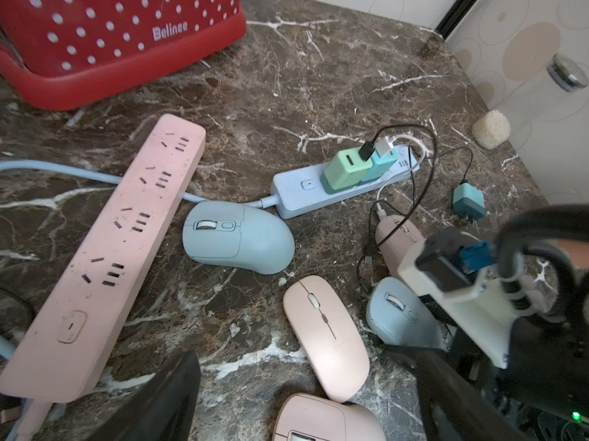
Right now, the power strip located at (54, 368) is 167 mm from the gripper tips.
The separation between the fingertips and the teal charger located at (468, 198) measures 401 mm.
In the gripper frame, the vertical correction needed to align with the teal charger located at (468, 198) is 55 mm down.
